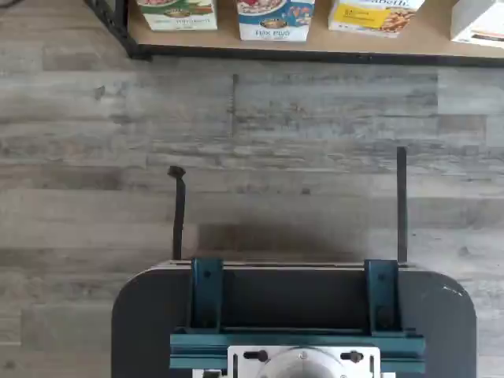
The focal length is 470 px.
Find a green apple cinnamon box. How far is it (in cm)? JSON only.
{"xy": [165, 15], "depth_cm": 83.8}
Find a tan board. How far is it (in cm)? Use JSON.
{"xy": [426, 37], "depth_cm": 90.8}
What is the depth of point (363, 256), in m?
0.978
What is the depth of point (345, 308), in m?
0.656
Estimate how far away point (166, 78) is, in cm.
99.2
